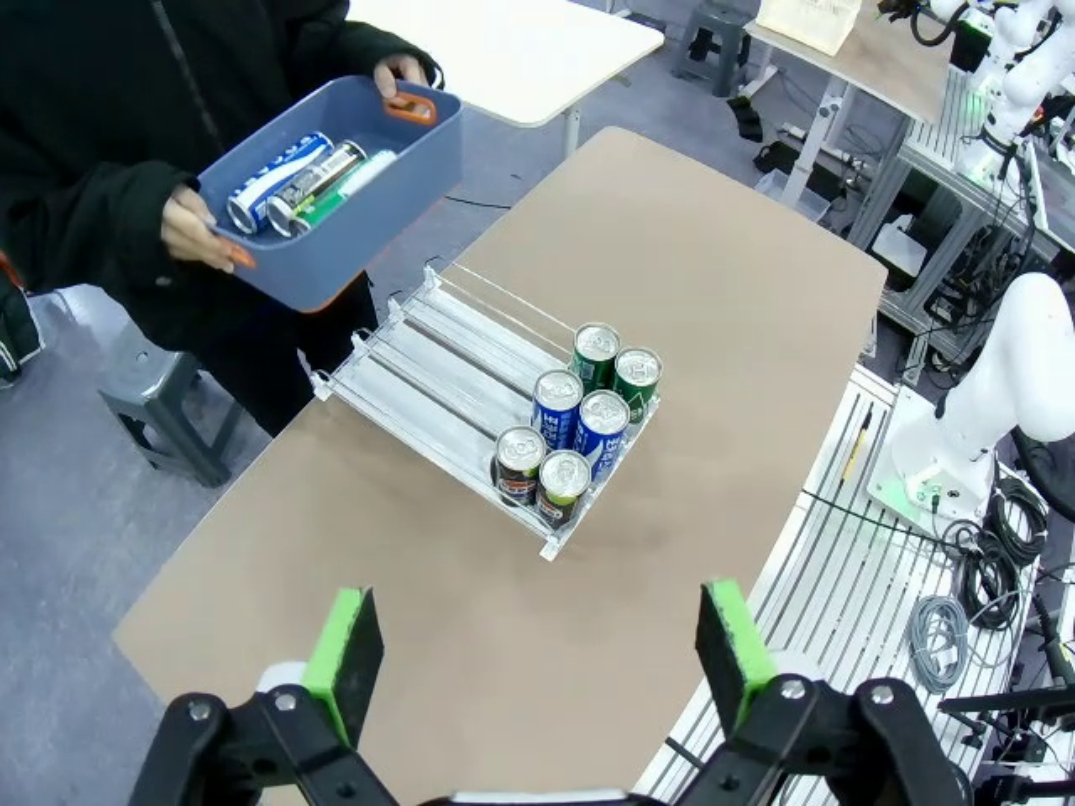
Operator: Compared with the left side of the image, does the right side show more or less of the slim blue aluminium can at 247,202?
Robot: less
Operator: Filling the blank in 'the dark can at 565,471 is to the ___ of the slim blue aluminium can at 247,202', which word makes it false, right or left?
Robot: left
